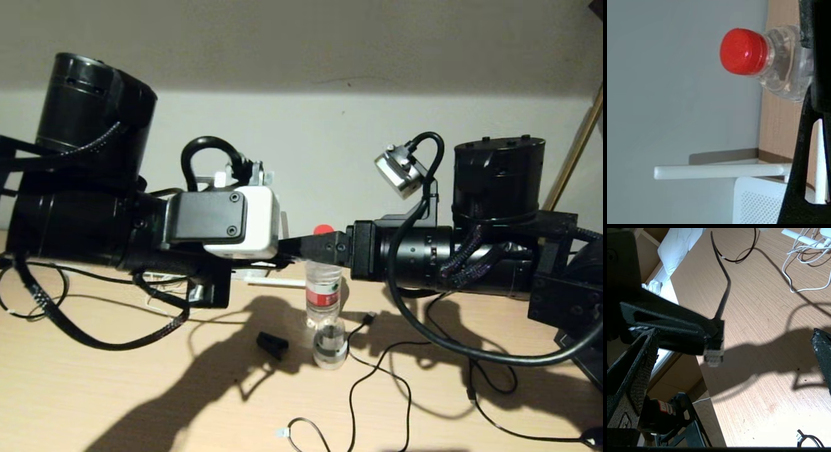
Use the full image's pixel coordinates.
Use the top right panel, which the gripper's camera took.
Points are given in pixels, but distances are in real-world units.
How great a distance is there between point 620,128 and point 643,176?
0.199 ft

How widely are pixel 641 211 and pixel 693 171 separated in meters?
0.069

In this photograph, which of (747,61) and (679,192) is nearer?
(747,61)

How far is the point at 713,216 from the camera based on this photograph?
518 mm

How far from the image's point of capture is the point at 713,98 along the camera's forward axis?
514 mm

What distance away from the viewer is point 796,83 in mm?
311

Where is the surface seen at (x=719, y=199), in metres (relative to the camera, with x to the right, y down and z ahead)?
(0.002, 0.115, 0.523)

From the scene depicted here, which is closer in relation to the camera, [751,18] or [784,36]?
[784,36]

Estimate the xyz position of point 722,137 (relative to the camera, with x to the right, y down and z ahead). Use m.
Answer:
(0.006, 0.035, 0.526)

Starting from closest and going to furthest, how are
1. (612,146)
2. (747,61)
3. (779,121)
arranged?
(747,61) → (612,146) → (779,121)

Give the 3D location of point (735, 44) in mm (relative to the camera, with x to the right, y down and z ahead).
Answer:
(13, -49, 286)

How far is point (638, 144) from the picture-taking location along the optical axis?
45.2 centimetres

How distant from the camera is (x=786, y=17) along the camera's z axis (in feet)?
1.795

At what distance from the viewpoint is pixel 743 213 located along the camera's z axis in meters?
0.528

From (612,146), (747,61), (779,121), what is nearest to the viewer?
(747,61)

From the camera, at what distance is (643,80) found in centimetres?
45.3

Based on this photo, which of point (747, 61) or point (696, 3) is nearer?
point (747, 61)

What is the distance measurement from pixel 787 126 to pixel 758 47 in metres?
0.263

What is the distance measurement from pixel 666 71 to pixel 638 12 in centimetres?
7.1

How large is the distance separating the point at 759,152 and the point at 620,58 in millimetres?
236

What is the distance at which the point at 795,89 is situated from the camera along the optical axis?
0.315m

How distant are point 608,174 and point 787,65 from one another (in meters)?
0.234

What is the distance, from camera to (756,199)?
513 mm
